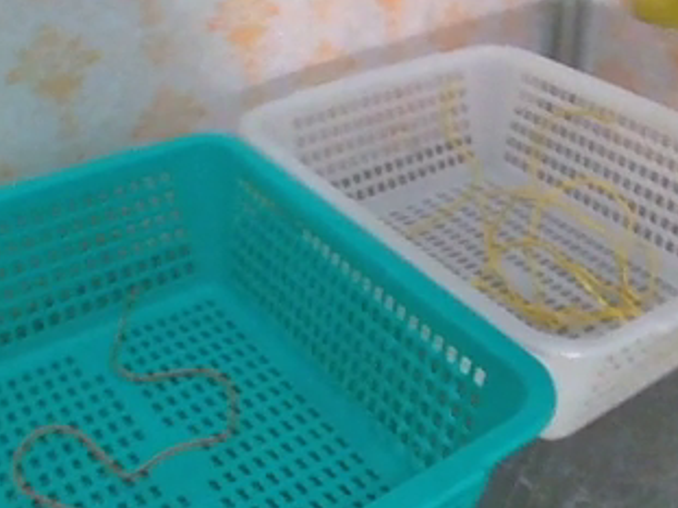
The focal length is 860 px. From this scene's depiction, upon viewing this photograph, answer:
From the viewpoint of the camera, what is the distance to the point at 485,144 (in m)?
0.74

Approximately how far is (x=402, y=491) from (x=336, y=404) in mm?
185

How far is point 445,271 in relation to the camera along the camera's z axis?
449mm

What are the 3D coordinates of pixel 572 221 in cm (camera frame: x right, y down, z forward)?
(18.5, -2.6, 66.6)

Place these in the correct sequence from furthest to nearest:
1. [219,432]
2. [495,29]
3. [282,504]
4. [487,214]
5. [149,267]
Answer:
[495,29]
[487,214]
[149,267]
[219,432]
[282,504]

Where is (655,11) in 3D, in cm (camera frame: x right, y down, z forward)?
(6.0, -4.6, 15.8)

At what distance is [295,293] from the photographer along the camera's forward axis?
1.775ft

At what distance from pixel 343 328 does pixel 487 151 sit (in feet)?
0.98

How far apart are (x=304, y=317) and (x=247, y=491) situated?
117 mm

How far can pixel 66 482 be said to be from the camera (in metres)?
0.48

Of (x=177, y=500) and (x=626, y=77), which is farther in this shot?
(x=626, y=77)

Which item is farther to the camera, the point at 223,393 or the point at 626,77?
the point at 626,77

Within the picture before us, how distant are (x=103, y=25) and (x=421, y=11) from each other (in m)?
0.28

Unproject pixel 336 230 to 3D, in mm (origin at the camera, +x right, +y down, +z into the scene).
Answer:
(0, -14, 491)

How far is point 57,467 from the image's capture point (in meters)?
0.49

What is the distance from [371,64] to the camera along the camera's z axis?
0.73 m

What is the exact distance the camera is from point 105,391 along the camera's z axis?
542 millimetres

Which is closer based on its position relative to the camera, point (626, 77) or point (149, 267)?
point (149, 267)

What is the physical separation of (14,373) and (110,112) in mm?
187

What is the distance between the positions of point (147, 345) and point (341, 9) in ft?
1.01

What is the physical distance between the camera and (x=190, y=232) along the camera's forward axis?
611 millimetres

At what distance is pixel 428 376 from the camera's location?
43.8 cm

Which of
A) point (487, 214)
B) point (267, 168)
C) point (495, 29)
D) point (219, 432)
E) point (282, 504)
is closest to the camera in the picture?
point (282, 504)
